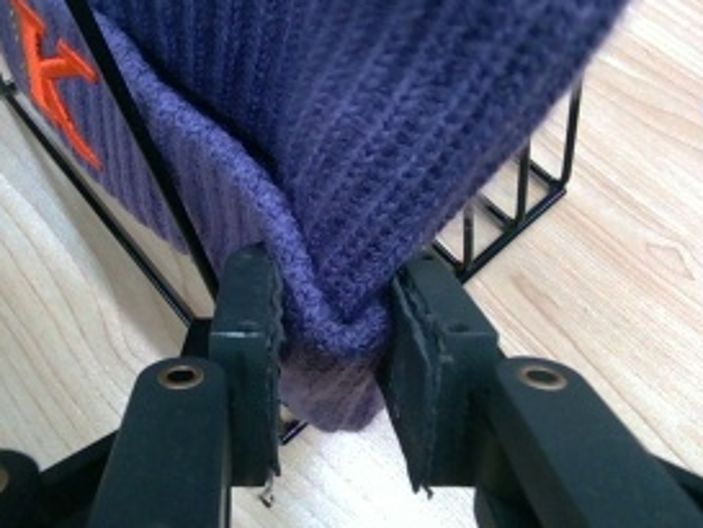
Tell me the distance from the viewpoint to the point at (691, 387). No need to be exact. Answer in a sentence.
The range from the camera to the point at (691, 387) is 9 inches.
Report the depth value at the point at (346, 336). No need to be exact. Answer in a sentence.
The point at (346, 336) is at a depth of 3 inches.
i need the depth for the point at (647, 385)
No need to be exact. Answer in a sentence.
Seen from the camera, the point at (647, 385) lies at a depth of 9 inches.
How far is the point at (382, 148) from me, looking through this camera? No need to be exact. Answer in a sentence.
The estimated depth of the point at (382, 148) from the camera is 3 inches.
Work out how far the point at (382, 148) is from the point at (647, 385). No need to be exact. Answer in a sentence.
A string stretched from the point at (382, 148) to the point at (647, 385) would measure 8 inches.
Compute the depth of the point at (549, 222) in camera coordinates. No need to be exact. Answer in a sentence.
In this image, the depth of the point at (549, 222) is roughly 10 inches.
What's the as-the-crow-flies distance from the point at (482, 14) to the point at (691, 387)? No need to be exact. Reply in plain English.
Straight-line distance, the point at (482, 14) to the point at (691, 387): 8 inches.
